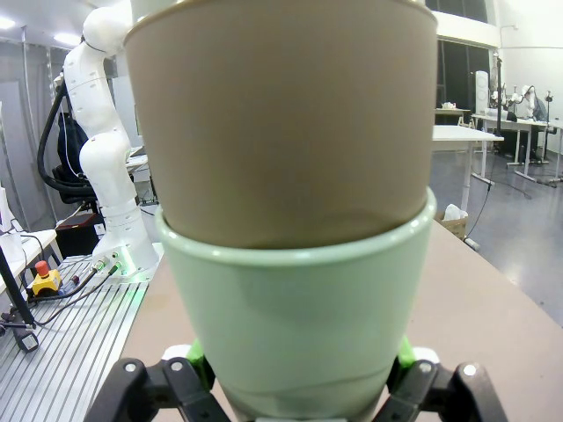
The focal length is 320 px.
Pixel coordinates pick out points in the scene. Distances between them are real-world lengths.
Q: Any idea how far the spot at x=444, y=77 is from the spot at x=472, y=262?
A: Around 216.5 in.
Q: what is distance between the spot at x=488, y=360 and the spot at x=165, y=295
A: They're about 19.5 in apart.
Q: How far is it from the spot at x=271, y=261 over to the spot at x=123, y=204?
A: Best guess: 32.1 in.
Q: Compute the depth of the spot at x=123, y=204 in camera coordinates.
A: About 30.5 in from the camera.
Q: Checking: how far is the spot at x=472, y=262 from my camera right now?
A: About 18.1 in from the camera.
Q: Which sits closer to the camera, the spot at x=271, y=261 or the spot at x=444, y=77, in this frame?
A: The spot at x=271, y=261.
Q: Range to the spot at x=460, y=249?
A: Roughly 19.7 in from the viewpoint.
